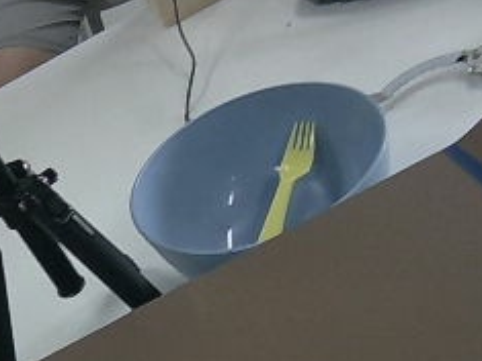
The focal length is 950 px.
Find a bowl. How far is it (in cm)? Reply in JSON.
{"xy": [204, 193], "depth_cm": 76.0}
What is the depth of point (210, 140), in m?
0.765
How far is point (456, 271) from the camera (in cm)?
52.8
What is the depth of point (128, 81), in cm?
108.0
